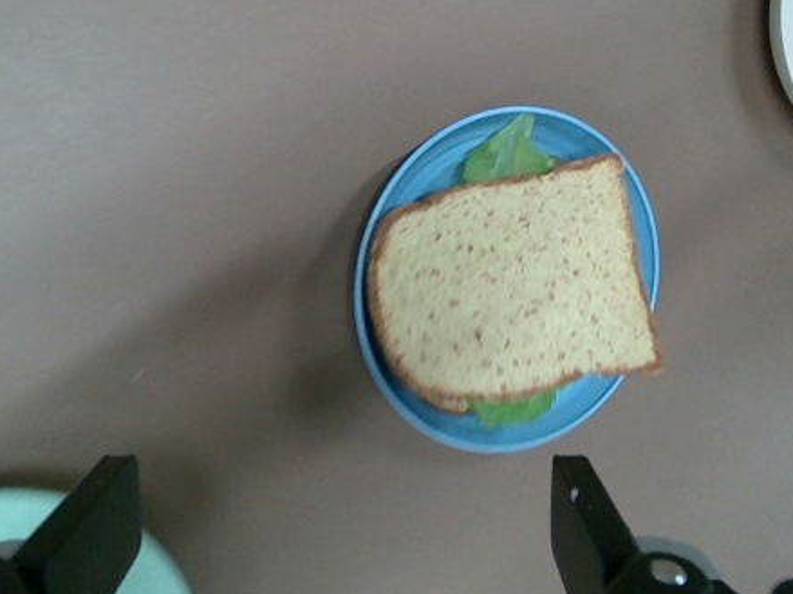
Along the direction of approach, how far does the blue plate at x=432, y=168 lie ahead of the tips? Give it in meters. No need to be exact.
0.24 meters

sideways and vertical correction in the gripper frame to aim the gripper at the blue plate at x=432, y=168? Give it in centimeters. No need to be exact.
right by 3 centimeters, then up by 6 centimeters

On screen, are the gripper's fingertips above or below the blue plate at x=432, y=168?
below

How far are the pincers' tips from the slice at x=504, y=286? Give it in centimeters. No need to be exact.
21 centimeters

